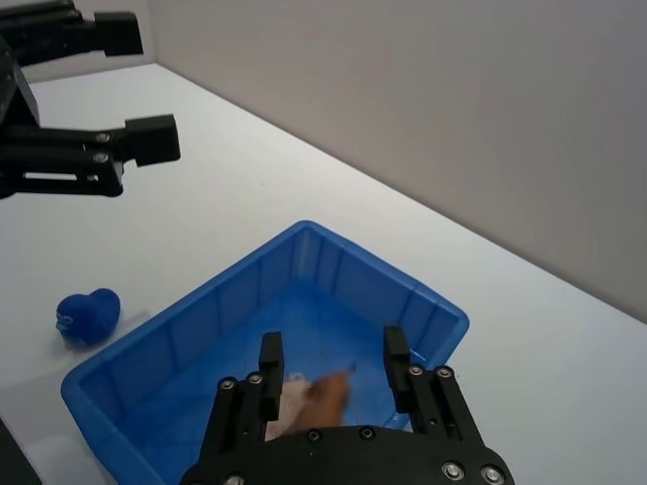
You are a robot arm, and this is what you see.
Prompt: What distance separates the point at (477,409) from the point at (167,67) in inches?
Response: My estimate is 33.0 inches.

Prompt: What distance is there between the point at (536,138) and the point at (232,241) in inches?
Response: Around 14.2 inches, point to point.

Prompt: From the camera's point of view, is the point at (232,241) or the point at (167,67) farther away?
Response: The point at (167,67) is more distant.

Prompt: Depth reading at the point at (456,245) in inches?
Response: About 19.9 inches from the camera.

